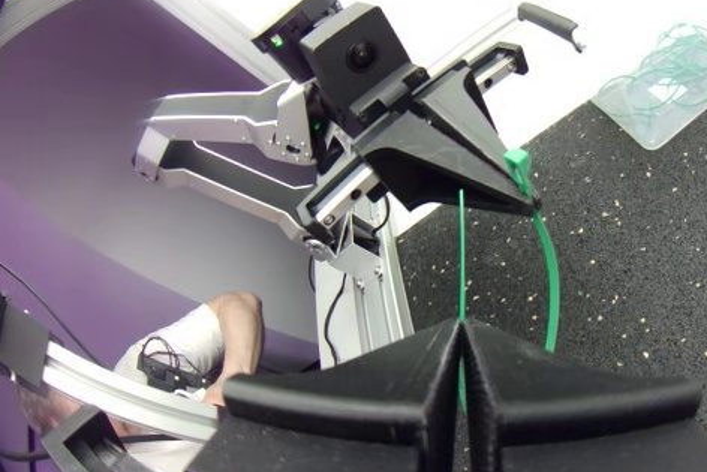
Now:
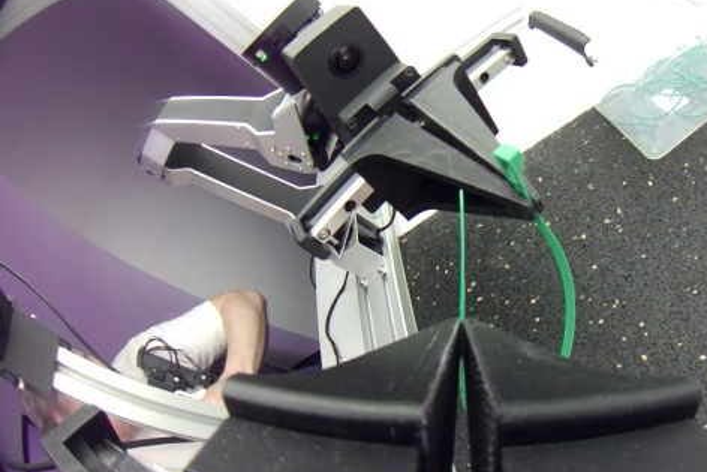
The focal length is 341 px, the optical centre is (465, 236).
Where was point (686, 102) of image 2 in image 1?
[684, 91]
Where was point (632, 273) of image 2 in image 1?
[632, 267]
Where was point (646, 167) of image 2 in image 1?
[644, 157]
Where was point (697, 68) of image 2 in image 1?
[693, 56]
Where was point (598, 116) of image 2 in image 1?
[594, 108]
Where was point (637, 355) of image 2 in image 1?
[638, 353]
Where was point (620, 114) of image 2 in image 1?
[616, 106]
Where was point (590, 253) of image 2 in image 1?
[588, 248]
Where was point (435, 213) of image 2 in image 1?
[433, 210]
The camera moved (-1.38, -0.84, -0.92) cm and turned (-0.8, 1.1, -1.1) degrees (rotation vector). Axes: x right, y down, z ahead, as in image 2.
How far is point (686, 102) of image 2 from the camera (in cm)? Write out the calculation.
Match in image 1: (684, 91)
Lens distortion: too large to triangulate
Depth ≈ 34.5 cm
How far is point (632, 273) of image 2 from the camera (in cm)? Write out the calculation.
Match in image 1: (632, 267)
Lens distortion: too large to triangulate
Depth ≈ 31.7 cm
